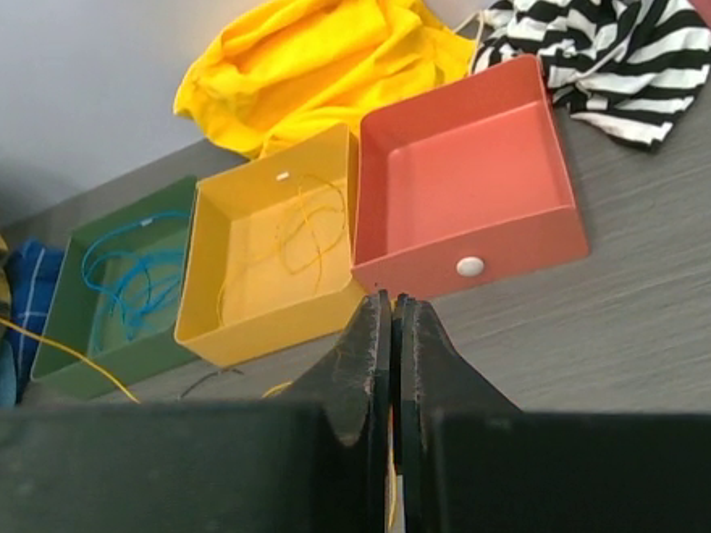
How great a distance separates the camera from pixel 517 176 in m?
0.566

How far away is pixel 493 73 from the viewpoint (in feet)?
1.898

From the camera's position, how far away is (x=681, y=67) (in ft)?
1.718

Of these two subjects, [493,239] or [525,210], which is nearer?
[493,239]

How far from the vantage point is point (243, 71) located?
670 mm

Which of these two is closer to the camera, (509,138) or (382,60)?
(509,138)

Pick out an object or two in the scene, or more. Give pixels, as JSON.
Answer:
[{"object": "yellow strand", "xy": [393, 501]}]

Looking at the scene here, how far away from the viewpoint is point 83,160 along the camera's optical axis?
90.2 centimetres

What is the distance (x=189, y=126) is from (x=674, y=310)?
2.139ft

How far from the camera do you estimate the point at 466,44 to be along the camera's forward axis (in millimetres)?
689

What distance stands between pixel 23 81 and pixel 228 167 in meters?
0.267

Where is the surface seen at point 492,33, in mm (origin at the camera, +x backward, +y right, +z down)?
(-690, 153, -263)

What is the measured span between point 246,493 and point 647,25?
0.604m

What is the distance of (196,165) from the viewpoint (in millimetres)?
841

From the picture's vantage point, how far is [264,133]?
72.5 cm

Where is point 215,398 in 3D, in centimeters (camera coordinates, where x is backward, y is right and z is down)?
(-60.2, -12.7, 12.1)

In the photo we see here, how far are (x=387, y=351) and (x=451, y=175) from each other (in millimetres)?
517

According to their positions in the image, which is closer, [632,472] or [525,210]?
[632,472]
